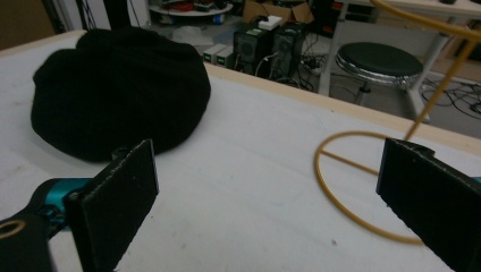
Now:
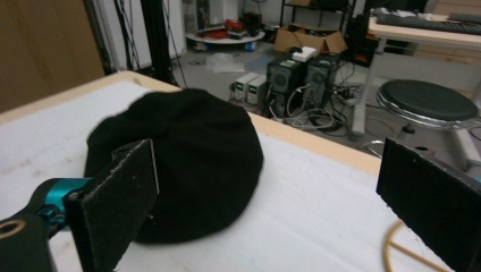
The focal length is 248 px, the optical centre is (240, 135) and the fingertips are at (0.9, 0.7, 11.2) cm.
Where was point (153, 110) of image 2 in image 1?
[98, 37]
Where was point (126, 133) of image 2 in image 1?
[70, 60]
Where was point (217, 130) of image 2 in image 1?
[162, 57]
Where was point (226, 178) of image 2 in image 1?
[171, 98]
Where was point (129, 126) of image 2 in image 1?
[74, 54]
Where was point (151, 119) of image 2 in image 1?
[95, 44]
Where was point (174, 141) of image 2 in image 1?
[116, 59]
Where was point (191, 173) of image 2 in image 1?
[135, 90]
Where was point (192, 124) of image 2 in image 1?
[137, 48]
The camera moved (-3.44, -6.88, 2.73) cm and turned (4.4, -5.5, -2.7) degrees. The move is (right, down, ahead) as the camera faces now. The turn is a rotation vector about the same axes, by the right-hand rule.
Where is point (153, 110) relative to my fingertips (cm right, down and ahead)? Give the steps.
Match in image 1: (98, 37)
Lens distortion: small
With the camera's turn undone = (98, 37) rotated by (-4.4, 5.5, 2.7) degrees = (135, 57)
Disparity in y = 57 − 110 = -53 px
Pixels from centre = 57 − 135 = -78 px
Depth = (focal length × move down − pixels from centre × move ahead) ÷ disparity = (248 × (-6.88) − (-78) × 2.73) ÷ (-53) = (-1706.24 − (-212.94)) ÷ (-53) = -1493.3 ÷ (-53) = 28.2 cm
Right of the camera = (x − centre x) × depth ÷ focal length = (153 − 240) × 28.2 ÷ 248 = -9.9 cm
Down from the camera = (y − centre y) × depth ÷ focal length = (110 − 135) × 28.2 ÷ 248 = -2.8 cm
Offset = (right, down, depth) − fingertips = (-9.9, -2.8, 28.2) − (0.9, 0.7, 11.2) = (-10.8, -3.5, 17.0) cm
Between the fingers? no
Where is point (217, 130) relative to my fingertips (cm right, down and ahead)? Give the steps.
Match in image 1: (162, 57)
Lens distortion: small
With the camera's turn undone = (162, 57) rotated by (-4.4, 5.5, 2.7) degrees = (192, 76)
Disparity in y = 76 − 130 = -54 px
Pixels from centre = 76 − 135 = -59 px
Depth = (focal length × move down − pixels from centre × move ahead) ÷ disparity = (248 × (-6.88) − (-59) × 2.73) ÷ (-54) = (-1706.24 − (-161.07)) ÷ (-54) = -1545.17 ÷ (-54) = 28.6 cm
Right of the camera = (x − centre x) × depth ÷ focal length = (217 − 240) × 28.6 ÷ 248 = -2.7 cm
Down from the camera = (y − centre y) × depth ÷ focal length = (130 − 135) × 28.6 ÷ 248 = -0.6 cm
Offset = (right, down, depth) − fingertips = (-2.7, -0.6, 28.6) − (0.9, 0.7, 11.2) = (-3.6, -1.3, 17.4) cm
Between the fingers? no
